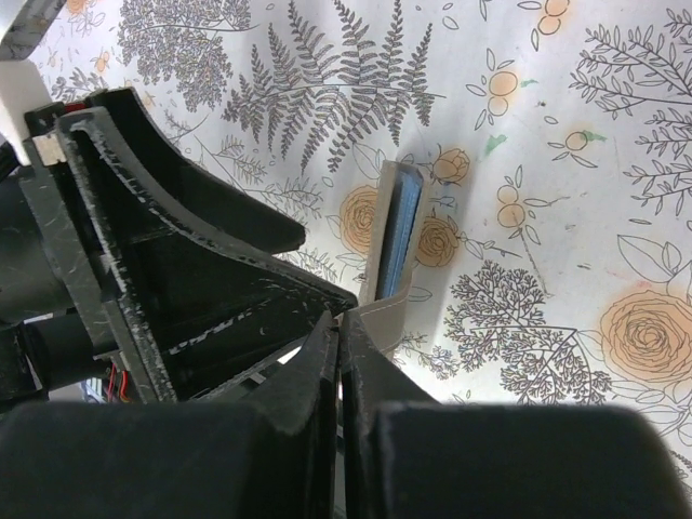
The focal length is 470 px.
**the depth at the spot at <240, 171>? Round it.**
Its depth is about 32 cm.

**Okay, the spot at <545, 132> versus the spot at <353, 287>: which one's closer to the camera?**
Looks like the spot at <545, 132>.

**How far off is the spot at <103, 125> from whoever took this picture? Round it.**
Depth: 13 cm.

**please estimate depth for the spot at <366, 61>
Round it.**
25 cm.

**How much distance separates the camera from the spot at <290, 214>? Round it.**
Approximately 30 cm.

